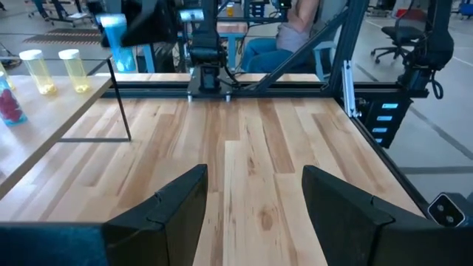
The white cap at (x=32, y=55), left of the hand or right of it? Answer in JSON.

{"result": "left"}

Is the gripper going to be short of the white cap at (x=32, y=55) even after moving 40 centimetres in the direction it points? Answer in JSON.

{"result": false}

